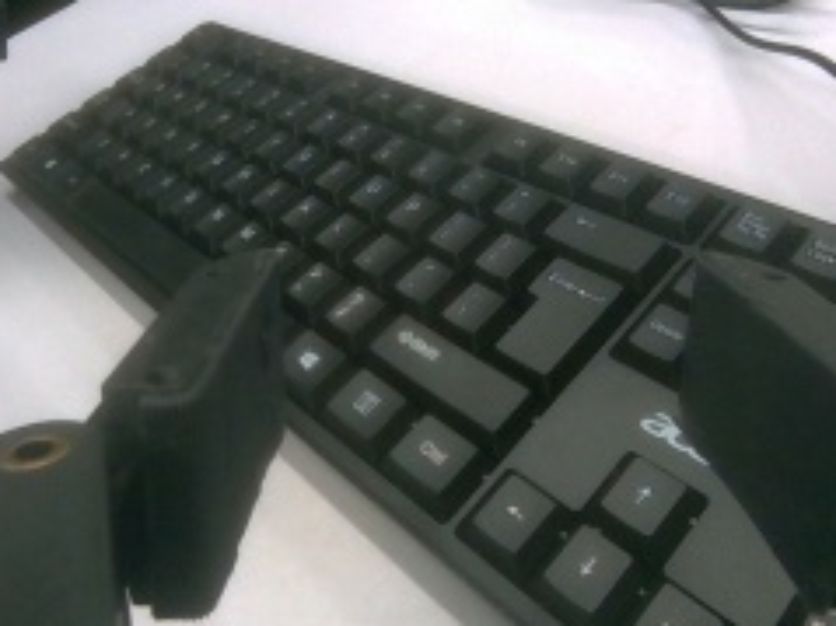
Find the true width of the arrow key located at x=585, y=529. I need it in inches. 0.4
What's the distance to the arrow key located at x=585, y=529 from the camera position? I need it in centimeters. 15.7
